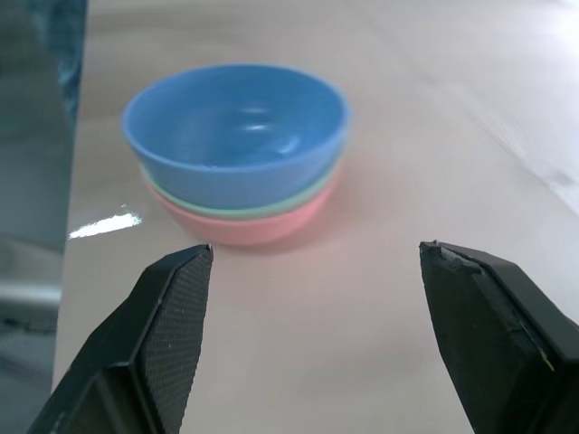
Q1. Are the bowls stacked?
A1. Yes, the bowls are stacked together.

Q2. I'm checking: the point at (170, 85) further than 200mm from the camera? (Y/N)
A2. Y

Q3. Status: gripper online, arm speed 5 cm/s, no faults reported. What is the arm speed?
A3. 5 cm/s

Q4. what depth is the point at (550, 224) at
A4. 273mm

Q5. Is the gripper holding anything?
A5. No, there is nothing between the gripper's fingers.

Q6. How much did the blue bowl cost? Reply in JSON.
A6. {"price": null, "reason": "The photo can't show what the bowl cost."}

